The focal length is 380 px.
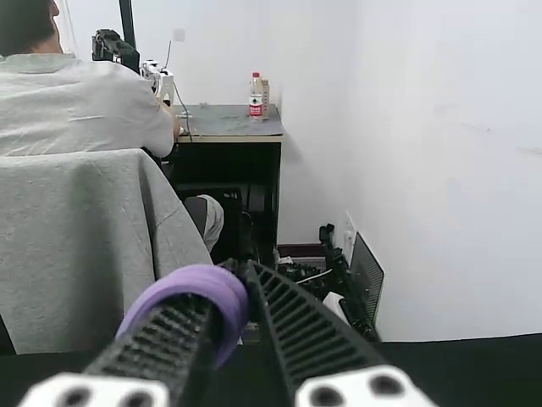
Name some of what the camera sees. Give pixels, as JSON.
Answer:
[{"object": "strap", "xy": [190, 297]}]

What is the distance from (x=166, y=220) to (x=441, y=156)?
634 millimetres

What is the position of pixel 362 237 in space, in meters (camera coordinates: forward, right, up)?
(1.449, 0.367, -0.146)

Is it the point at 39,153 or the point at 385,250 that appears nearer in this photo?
the point at 39,153

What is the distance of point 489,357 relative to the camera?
505mm

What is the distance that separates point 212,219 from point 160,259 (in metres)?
0.48

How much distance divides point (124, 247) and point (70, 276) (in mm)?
104

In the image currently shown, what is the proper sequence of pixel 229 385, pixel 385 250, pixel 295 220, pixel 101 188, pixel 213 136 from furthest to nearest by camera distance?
pixel 295 220
pixel 213 136
pixel 385 250
pixel 101 188
pixel 229 385

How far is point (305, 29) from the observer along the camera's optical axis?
5.308 ft

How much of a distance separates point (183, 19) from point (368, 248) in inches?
50.55

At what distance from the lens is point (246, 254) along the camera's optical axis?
1974 mm

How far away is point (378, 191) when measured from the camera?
1.28 m

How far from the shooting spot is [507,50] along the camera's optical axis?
2.143ft

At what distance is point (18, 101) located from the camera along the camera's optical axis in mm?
784

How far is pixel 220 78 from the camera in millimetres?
1854

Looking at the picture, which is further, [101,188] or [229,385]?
[101,188]

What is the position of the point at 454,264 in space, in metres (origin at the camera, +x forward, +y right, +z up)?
(0.834, 0.411, -0.141)

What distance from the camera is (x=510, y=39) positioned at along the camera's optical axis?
645 mm
